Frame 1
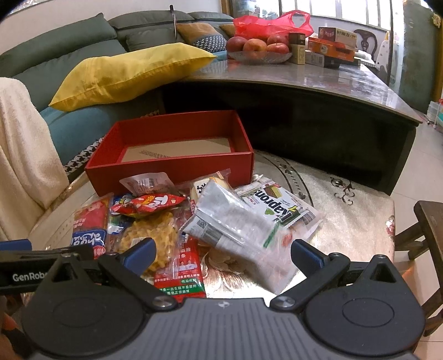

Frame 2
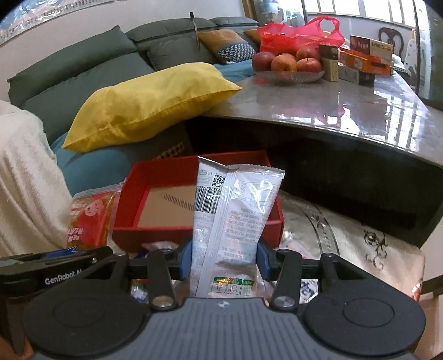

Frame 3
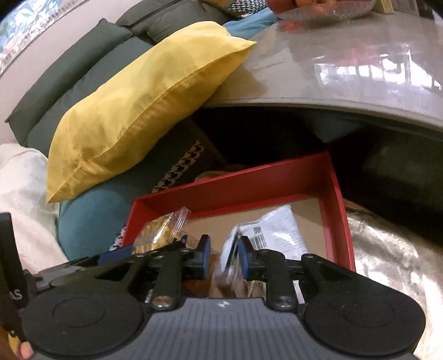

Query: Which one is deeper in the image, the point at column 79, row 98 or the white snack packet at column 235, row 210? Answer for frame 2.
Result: I think the point at column 79, row 98.
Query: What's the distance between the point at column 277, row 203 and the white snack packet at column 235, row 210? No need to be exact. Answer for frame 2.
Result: The distance is about 18cm.
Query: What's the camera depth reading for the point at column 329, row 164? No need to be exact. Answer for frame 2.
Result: About 32cm from the camera.
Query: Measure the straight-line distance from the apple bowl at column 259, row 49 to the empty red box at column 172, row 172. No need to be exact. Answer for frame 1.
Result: Roughly 52cm in a straight line.
